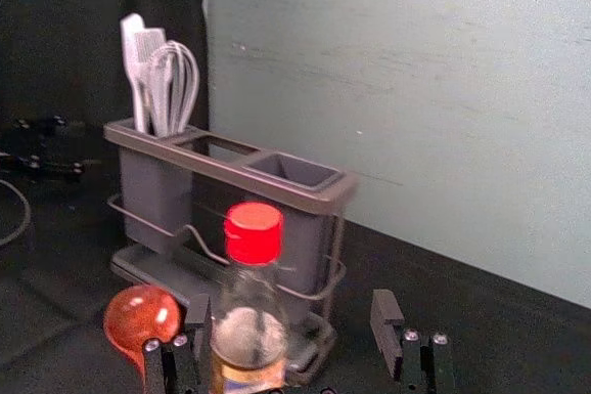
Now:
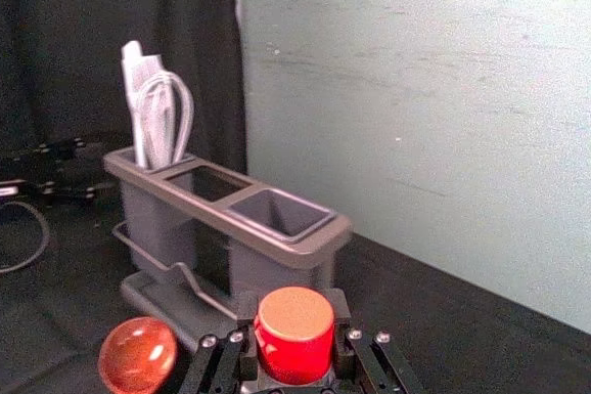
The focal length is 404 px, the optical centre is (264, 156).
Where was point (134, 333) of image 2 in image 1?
[136, 299]
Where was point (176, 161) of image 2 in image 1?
[180, 131]
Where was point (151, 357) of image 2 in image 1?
[158, 320]
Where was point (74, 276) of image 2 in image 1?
[57, 255]
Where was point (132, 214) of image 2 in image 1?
[131, 184]
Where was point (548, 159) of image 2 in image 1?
[492, 149]
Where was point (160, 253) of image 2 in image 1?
[161, 221]
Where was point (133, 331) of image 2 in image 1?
[135, 297]
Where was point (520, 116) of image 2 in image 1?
[469, 111]
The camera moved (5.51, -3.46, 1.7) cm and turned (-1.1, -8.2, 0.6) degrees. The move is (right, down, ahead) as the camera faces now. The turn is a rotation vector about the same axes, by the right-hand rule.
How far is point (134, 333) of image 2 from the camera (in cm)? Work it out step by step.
In image 1: (136, 299)
Lens distortion: small
Without the rotation = (136, 299) rotated by (1.1, 8.2, -0.6) degrees = (199, 287)
Shift in x = 199 − 134 = 65 px
Pixels from centre = 199 − 264 = -65 px
Depth = (focal length × move right − pixels from centre × move ahead) ÷ shift = (404 × 5.51 − (-65) × 1.7) ÷ 65 = (2226.04 − (-110.5)) ÷ 65 = 2336.54 ÷ 65 = 35.9 cm
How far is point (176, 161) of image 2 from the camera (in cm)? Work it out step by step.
In image 1: (180, 131)
Lens distortion: small
Without the rotation = (180, 131) rotated by (1.1, 8.2, -0.6) degrees = (239, 124)
Shift in x = 239 − 176 = 63 px
Pixels from centre = 239 − 264 = -25 px
Depth = (focal length × move right − pixels from centre × move ahead) ÷ shift = (404 × 5.51 − (-25) × 1.7) ÷ 63 = (2226.04 − (-42.5)) ÷ 63 = 2268.54 ÷ 63 = 36.0 cm
